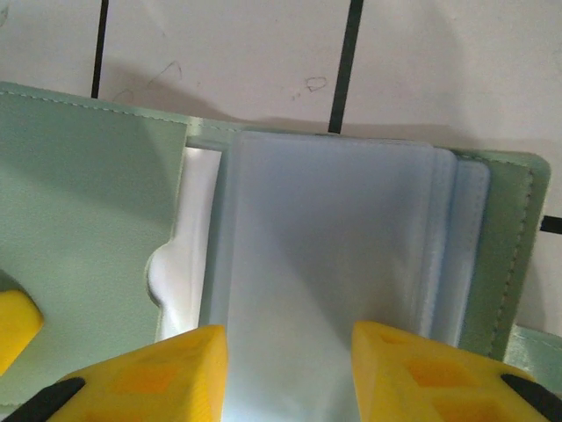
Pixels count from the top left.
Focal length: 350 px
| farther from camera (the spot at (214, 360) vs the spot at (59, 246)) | spot at (59, 246) |
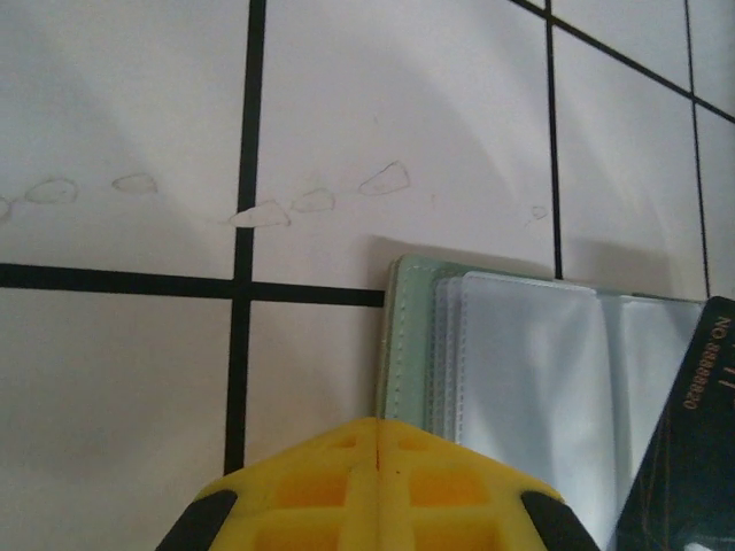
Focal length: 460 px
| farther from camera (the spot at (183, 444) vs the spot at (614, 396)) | spot at (614, 396) |
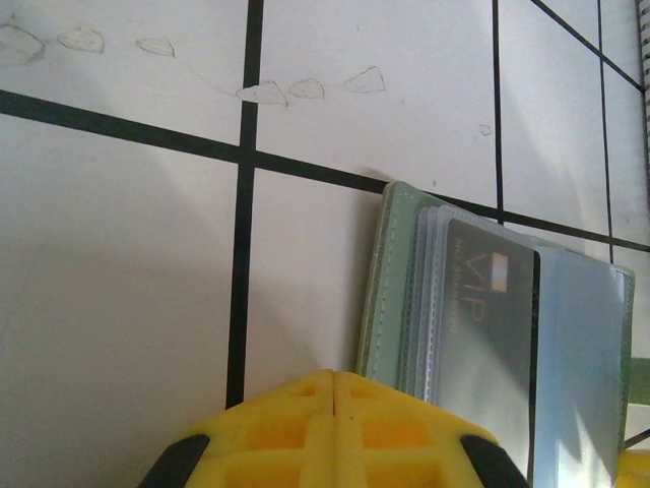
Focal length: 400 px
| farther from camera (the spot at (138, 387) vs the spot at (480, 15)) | spot at (480, 15) |
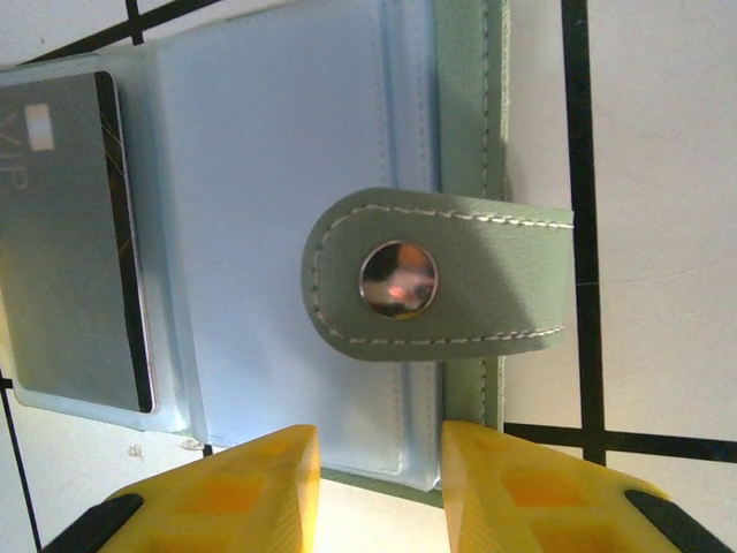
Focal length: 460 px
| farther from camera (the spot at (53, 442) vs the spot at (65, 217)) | spot at (53, 442) |
